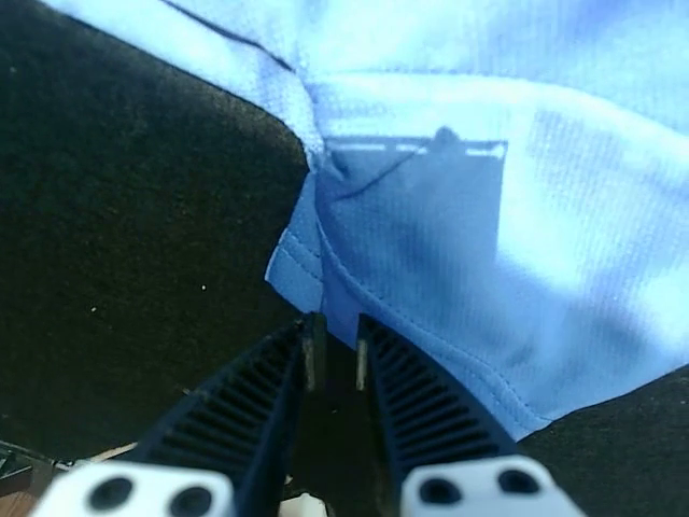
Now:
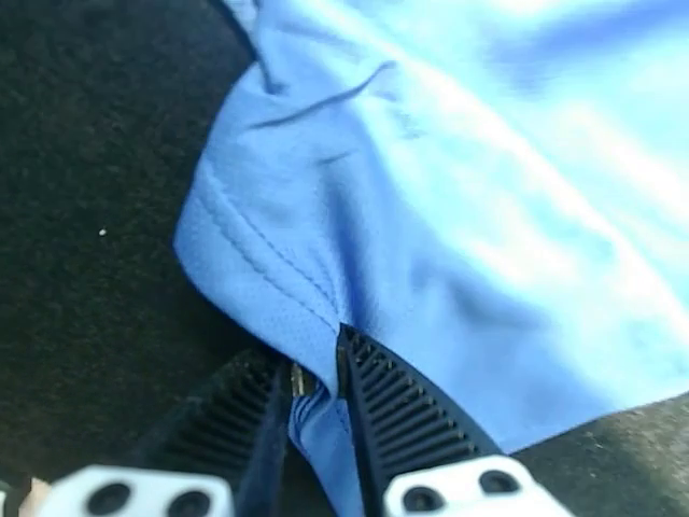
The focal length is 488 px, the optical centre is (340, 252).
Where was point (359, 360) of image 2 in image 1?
moved
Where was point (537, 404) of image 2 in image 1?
[616, 366]
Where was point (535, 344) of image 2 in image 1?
[602, 315]
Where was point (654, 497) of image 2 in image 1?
out of view
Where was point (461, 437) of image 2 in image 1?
on the gripper
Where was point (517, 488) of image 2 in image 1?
on the gripper
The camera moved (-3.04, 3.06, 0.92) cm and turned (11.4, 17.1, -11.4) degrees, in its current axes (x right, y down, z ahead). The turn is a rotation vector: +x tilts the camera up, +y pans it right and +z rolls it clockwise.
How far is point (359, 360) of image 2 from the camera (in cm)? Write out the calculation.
In image 1: it moved, so can't triangulate
Depth ~ 11.4 cm
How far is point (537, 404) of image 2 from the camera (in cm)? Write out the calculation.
In image 1: (616, 366)
Lens distortion: small
Without the rotation = (616, 366) rotated by (-11.4, -17.1, 11.4) degrees = (425, 494)
Disparity in x = 425 - 537 = -112 px
Pixels from centre = 425 - 340 = 85 px
Depth = (focal length * move right - pixels from centre * move ahead) / disparity = (488 * (-3.04) - 85 * 0.92) / (-112) = (-1483.52 - 78.2) / (-112) = -1561.72 / (-112) = 13.9 cm
